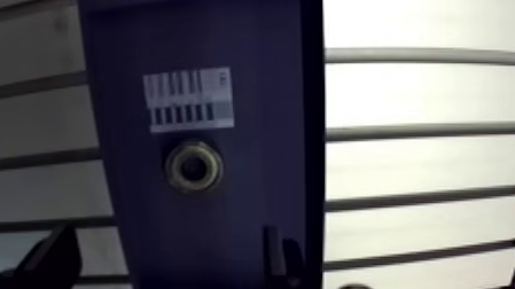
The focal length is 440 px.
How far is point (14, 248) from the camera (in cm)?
30.1
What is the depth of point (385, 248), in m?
0.307
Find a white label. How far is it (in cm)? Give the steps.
Location: (188, 95)
Edges: (147, 103), (231, 97)
Apparent size = √((231 - 147)² + (103 - 97)²) = 84 px
True size ≈ 5.0 cm
Distance from the camera = focal length × true size / apparent size = 440 × 5.0 / 84 = 26.2 cm
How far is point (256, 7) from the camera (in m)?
0.228
